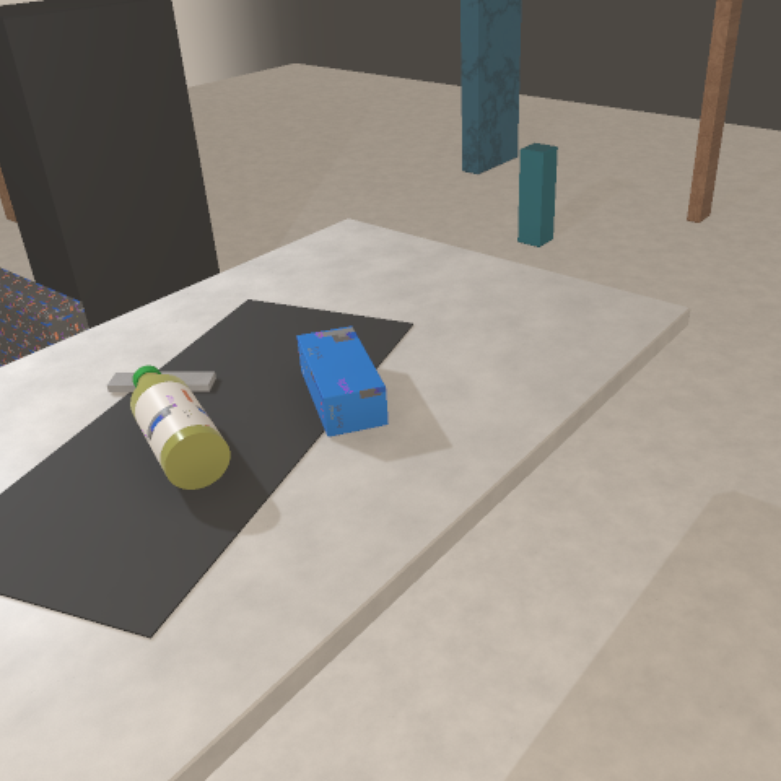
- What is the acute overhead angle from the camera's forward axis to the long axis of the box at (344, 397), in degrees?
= 14
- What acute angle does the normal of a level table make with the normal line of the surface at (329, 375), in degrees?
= 0
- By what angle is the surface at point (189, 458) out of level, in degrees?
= 90
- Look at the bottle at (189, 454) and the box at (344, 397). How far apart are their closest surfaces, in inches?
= 4.0
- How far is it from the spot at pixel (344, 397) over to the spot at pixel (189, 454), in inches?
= 6.2
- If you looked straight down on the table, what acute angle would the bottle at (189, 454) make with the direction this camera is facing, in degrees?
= 26
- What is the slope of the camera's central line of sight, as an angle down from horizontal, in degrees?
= 31
